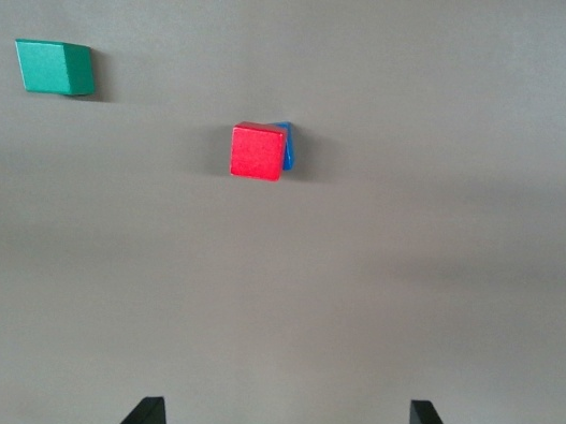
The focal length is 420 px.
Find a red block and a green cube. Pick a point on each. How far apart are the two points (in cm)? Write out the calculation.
Red block: pixel (258, 144), depth ≈ 41.1 cm
Green cube: pixel (55, 67), depth ≈ 42.6 cm
Gap in the image plane ≈ 22.9 cm
Depth gap = 42.6 - 41.1 = 1.5 cm
Total distance = √(gap in the image plane² + depth gap²) = √(22.9² + 1.5²) = 22.9 cm
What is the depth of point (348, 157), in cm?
50.7
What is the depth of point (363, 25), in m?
0.453
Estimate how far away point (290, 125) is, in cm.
49.2
